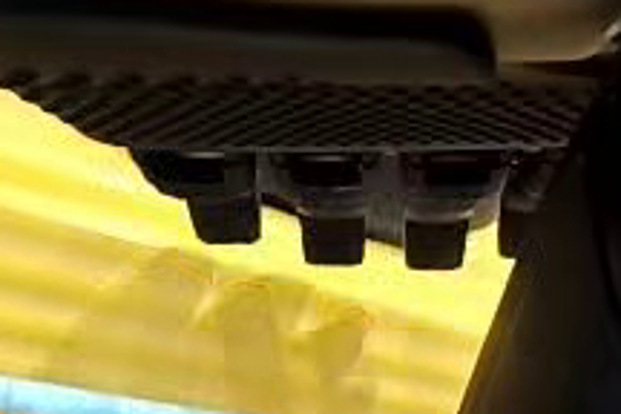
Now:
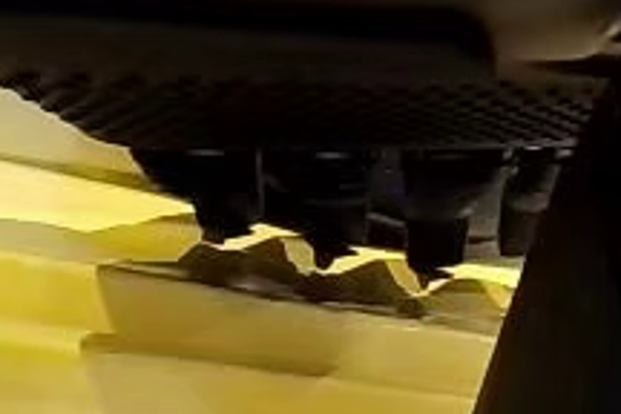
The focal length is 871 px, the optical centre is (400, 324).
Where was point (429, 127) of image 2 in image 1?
on the gripper
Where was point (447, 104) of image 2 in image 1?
on the gripper
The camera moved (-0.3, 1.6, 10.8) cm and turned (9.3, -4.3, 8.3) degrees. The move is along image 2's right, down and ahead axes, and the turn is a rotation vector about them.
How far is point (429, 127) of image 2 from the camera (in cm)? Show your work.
In image 1: it moves with the camera, so can't triangulate
Estimated depth ≈ 8.2 cm
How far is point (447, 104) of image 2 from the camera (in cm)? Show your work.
In image 1: it moves with the camera, so can't triangulate
Estimated depth ≈ 7.8 cm
